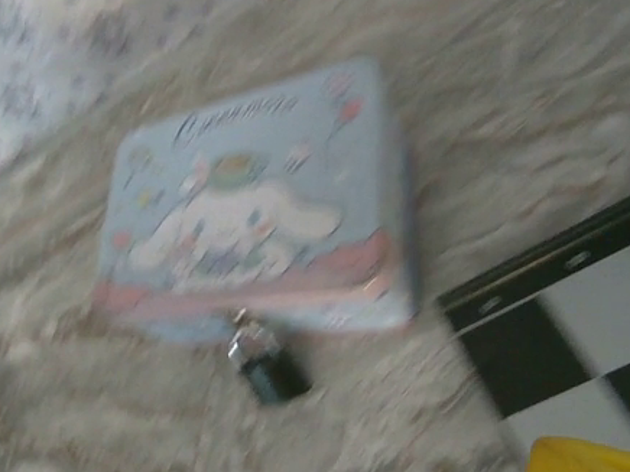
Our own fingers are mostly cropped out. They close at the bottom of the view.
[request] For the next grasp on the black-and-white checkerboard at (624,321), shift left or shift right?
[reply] right
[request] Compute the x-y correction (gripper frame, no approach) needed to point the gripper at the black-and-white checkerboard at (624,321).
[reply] right 15.0 centimetres, down 4.5 centimetres
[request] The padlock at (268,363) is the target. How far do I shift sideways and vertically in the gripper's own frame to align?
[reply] right 1.3 centimetres, down 11.4 centimetres
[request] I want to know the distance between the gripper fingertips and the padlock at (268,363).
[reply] 21.9 centimetres
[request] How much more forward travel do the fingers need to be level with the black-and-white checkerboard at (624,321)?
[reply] 11.8 centimetres
